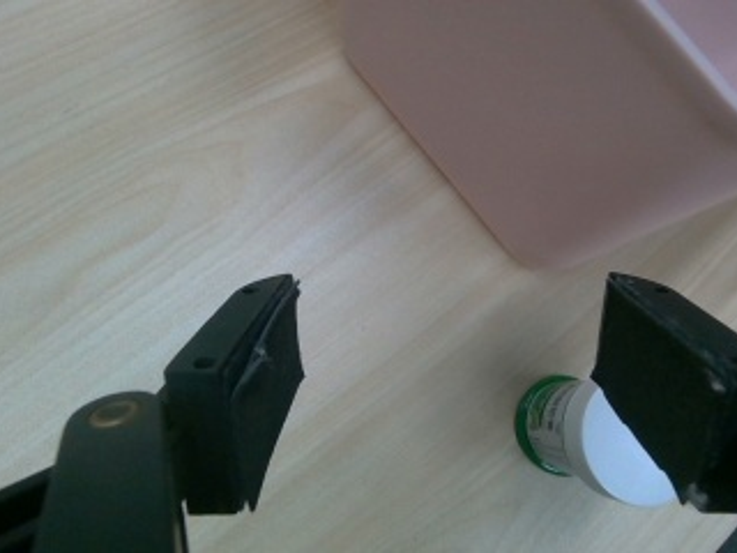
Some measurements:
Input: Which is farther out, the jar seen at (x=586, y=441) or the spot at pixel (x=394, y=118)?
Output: The more distant is the spot at pixel (x=394, y=118).
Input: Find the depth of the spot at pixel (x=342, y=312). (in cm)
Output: Close to 20.2 cm.
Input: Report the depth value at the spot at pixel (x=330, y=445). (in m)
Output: Approximately 0.191 m.
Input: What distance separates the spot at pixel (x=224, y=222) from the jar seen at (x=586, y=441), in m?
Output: Approximately 0.154 m.
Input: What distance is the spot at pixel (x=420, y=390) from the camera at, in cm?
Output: About 19.9 cm from the camera.
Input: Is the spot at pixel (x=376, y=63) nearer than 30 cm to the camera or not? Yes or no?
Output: Yes
